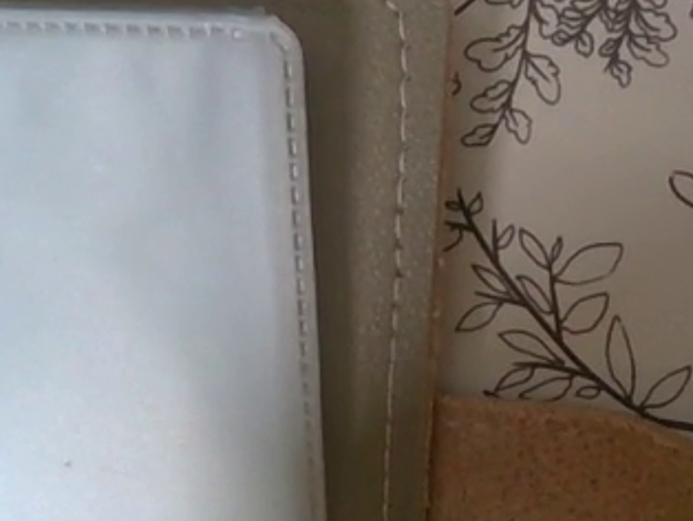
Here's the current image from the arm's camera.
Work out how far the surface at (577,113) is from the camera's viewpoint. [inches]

Approximately 3.1 in.

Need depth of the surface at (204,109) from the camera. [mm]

About 84 mm from the camera.

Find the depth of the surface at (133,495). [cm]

The depth is 9.5 cm.

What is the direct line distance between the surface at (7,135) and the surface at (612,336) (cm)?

I get 6.3 cm.

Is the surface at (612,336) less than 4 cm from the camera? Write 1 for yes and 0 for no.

0

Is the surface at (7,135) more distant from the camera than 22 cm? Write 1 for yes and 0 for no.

0

